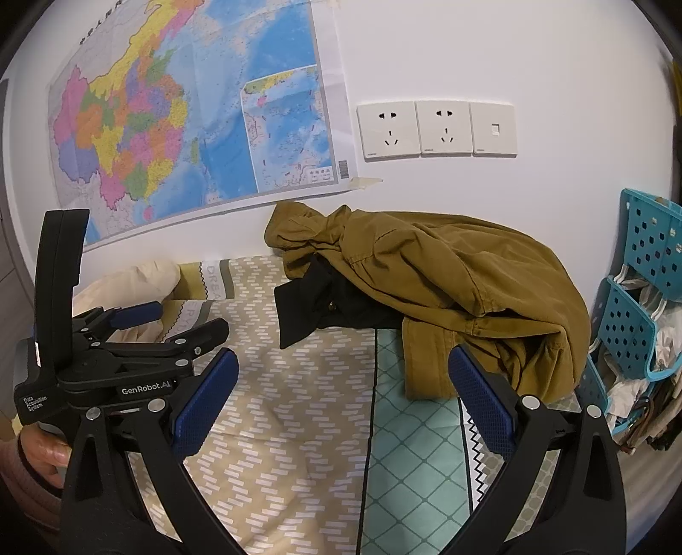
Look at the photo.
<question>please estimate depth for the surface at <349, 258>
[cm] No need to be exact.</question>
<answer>~30 centimetres</answer>
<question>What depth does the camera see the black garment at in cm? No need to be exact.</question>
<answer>~33 centimetres</answer>
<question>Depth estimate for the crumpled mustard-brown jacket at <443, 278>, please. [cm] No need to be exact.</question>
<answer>~21 centimetres</answer>
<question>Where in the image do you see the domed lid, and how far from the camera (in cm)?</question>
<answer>No domed lid in this image</answer>
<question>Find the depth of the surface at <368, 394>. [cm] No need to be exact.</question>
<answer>~24 centimetres</answer>
